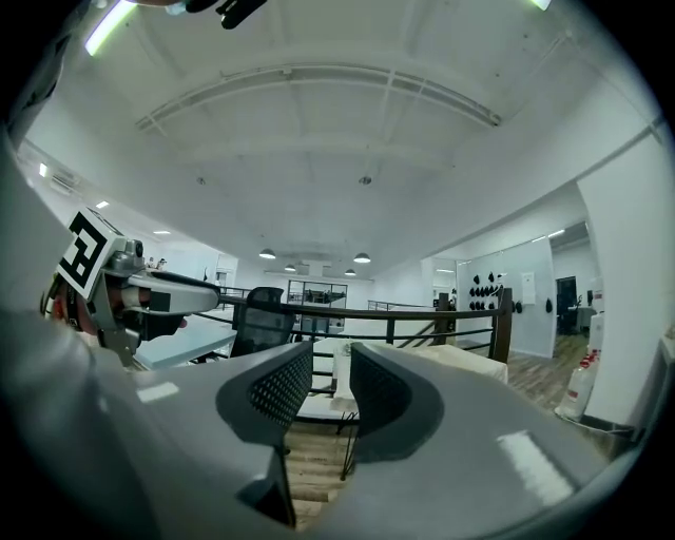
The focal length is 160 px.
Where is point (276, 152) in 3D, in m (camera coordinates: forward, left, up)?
(2.503, 1.082, 2.085)

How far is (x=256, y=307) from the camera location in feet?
3.574

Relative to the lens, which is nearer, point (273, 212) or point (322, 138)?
point (322, 138)

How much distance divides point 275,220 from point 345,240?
2.409 metres

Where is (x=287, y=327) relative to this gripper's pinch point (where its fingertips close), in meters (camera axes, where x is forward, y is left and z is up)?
(0.892, 0.312, -0.366)

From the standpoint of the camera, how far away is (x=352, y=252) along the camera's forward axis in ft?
20.793

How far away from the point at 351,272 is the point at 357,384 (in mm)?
6769

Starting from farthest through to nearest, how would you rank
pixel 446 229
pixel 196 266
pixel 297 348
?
pixel 196 266 → pixel 446 229 → pixel 297 348

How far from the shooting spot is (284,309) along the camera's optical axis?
3.464 ft

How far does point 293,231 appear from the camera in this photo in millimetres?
5103

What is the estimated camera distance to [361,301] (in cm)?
693.0

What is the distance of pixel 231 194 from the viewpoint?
3.424 m

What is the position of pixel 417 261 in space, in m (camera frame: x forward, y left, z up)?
(4.034, -2.216, 0.099)

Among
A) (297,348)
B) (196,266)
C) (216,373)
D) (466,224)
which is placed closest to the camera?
(216,373)

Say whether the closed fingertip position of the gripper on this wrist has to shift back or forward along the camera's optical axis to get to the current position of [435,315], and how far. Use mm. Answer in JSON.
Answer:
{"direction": "forward", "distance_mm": 1213}

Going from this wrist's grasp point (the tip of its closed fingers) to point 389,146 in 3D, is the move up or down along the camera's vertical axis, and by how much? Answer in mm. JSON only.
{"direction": "up", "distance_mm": 2088}

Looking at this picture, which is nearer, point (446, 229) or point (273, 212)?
point (446, 229)

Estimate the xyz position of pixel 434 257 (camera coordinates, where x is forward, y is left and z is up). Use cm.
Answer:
(422.0, -288.4, 19.9)

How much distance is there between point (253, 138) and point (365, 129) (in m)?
1.914

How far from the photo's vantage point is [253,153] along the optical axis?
2.460 meters

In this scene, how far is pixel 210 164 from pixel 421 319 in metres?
4.408

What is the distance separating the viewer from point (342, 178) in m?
3.109

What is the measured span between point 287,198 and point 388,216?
2.758 m

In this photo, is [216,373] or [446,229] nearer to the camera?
[216,373]

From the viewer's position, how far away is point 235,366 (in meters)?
0.064

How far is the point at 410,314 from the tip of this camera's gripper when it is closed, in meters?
1.449

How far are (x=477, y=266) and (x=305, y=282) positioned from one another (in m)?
6.440
